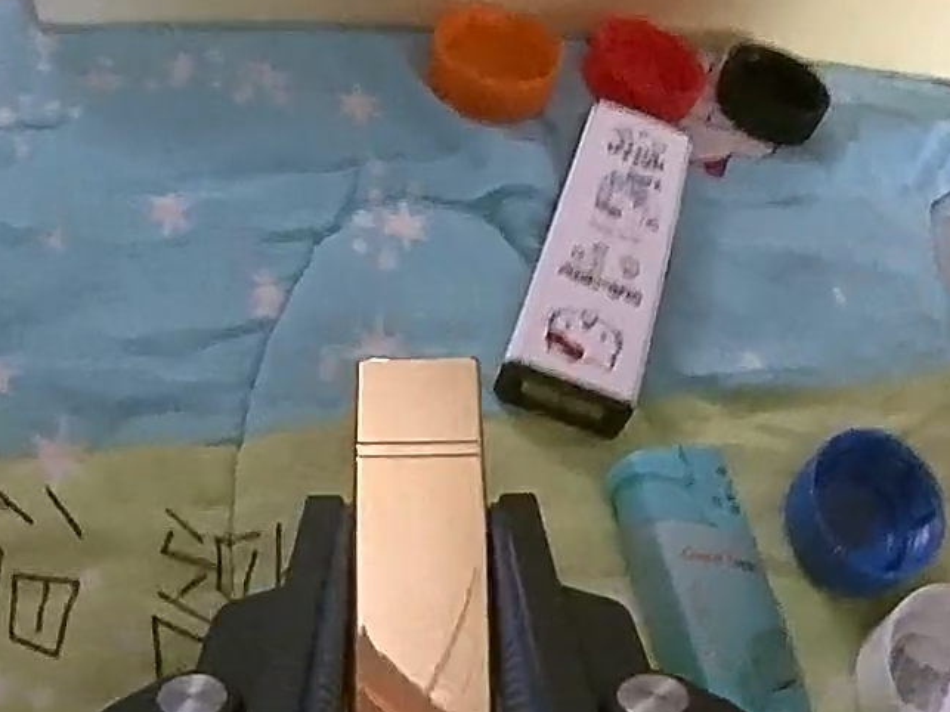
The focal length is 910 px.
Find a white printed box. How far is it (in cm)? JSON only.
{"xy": [599, 276], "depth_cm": 17.1}
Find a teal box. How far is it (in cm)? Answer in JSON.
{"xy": [709, 587], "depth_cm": 13.5}
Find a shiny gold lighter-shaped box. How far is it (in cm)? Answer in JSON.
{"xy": [417, 557], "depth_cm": 10.6}
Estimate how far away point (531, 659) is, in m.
0.08
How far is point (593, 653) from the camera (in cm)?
8.3
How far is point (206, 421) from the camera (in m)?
0.15
